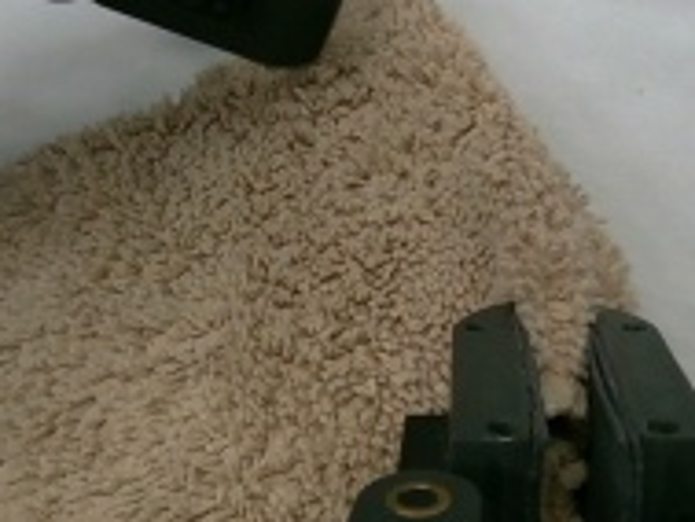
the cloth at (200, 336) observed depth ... 5.7 inches
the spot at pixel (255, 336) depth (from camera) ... 5.4 inches
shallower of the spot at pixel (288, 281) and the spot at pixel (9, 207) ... the spot at pixel (288, 281)
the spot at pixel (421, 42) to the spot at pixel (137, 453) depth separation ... 1.5 inches
